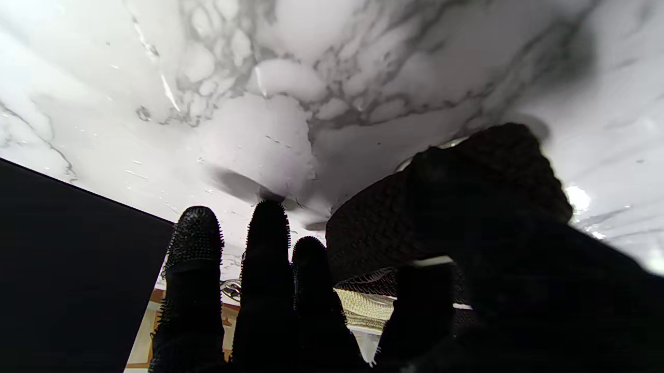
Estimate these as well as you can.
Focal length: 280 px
Q: The spot at pixel (552, 150) is how far from the camera?
A: It's about 10.1 cm away.
Q: The spot at pixel (116, 225) closer than 30 cm to the lens? Reply YES or NO.
A: YES
Q: Estimate how far from the lens the spot at pixel (70, 237) is.
A: Roughly 15.0 cm from the viewpoint.
Q: In terms of distance from the camera, by what margin does the spot at pixel (634, 176) exceed the spot at pixel (484, 46)?
A: Estimated 3.8 cm.
Q: Tell me how far into the scene the spot at pixel (248, 176) sits, measured from the camera.
A: Around 13.4 cm.
Q: What's the distance to the spot at pixel (206, 180) from the camera position?
A: 14.0 cm.
Q: Estimate the real-world distance between the spot at pixel (484, 46) and the spot at pixel (116, 225).
A: Looks like 19.9 cm.
